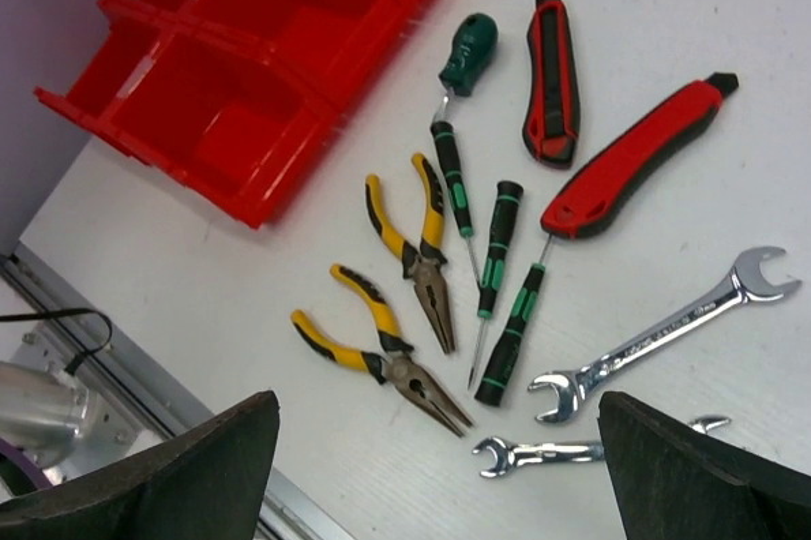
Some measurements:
If this photo were rotated 180 degrees, which would then sit nearer the top edge, the green-and-black screwdriver @ (473, 44) or the thin screwdriver @ (500, 364)? -> the thin screwdriver
Rejecting the object shown higher in the frame, which of the green-and-black screwdriver @ (473, 44) or the thin screwdriver @ (500, 364) would be chosen? -> the thin screwdriver
